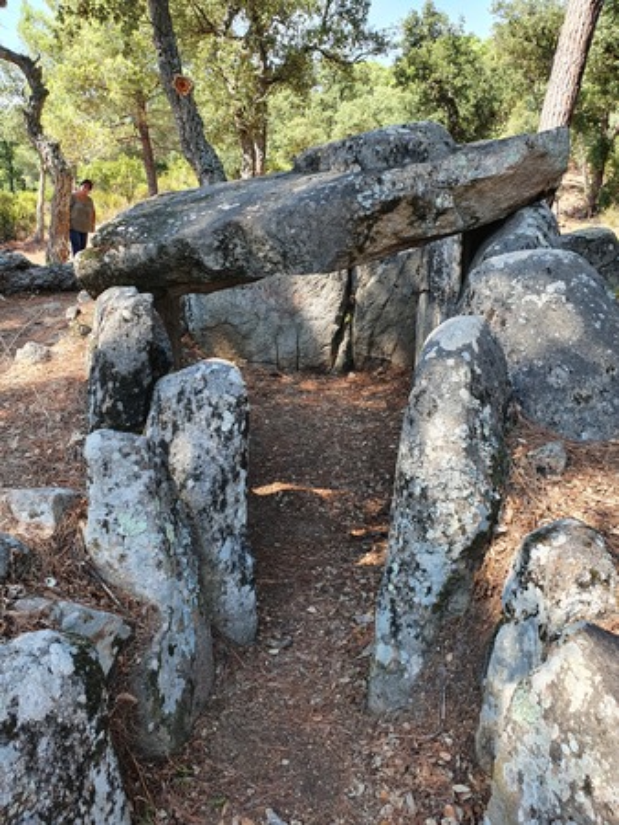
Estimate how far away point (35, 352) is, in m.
5.949
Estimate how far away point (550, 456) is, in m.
3.008
